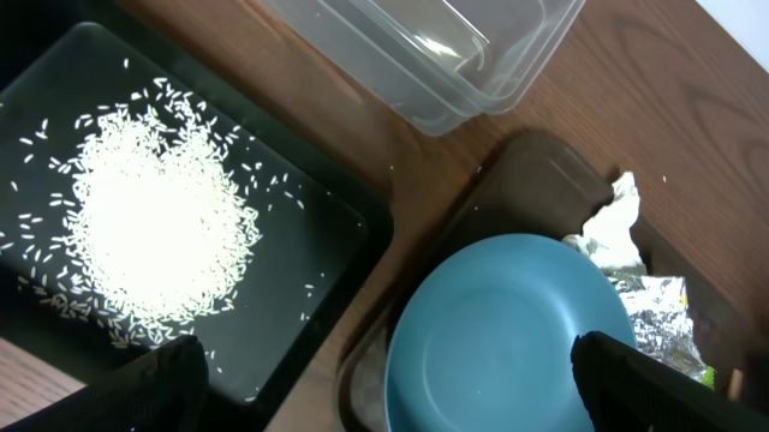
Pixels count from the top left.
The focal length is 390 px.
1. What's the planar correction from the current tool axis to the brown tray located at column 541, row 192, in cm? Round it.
The in-plane displacement from the gripper axis to the brown tray located at column 541, row 192 amounts to 14 cm right and 6 cm down.
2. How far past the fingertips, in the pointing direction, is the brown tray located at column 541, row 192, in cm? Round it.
Around 25 cm to go.
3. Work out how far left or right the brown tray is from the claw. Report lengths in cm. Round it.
14 cm right to line up with the brown tray.
